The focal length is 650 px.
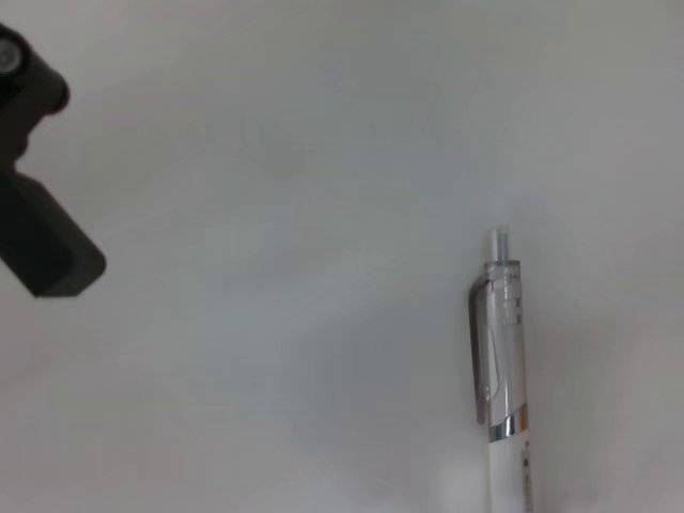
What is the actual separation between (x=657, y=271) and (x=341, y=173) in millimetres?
102

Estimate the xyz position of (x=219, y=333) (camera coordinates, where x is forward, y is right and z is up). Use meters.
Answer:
(0.202, -0.040, -0.024)

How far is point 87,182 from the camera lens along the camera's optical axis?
208 millimetres

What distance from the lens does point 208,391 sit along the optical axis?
200 mm

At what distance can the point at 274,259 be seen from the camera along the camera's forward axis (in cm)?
20.4

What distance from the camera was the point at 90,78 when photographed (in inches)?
8.33

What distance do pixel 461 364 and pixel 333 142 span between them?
0.265 feet

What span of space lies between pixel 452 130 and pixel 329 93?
1.63 inches

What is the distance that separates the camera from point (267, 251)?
0.670ft

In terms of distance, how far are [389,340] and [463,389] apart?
2.7 cm

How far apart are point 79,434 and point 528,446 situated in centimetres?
13.6

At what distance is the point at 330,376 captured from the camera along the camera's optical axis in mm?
199

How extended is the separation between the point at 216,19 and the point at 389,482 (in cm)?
15.7

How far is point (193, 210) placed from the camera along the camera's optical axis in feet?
0.676

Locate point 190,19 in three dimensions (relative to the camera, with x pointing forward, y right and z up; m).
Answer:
(0.213, -0.052, 0.078)

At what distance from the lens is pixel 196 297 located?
0.203 meters

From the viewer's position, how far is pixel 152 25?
213 millimetres

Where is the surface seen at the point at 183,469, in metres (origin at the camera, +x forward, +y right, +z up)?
(0.197, -0.050, -0.064)
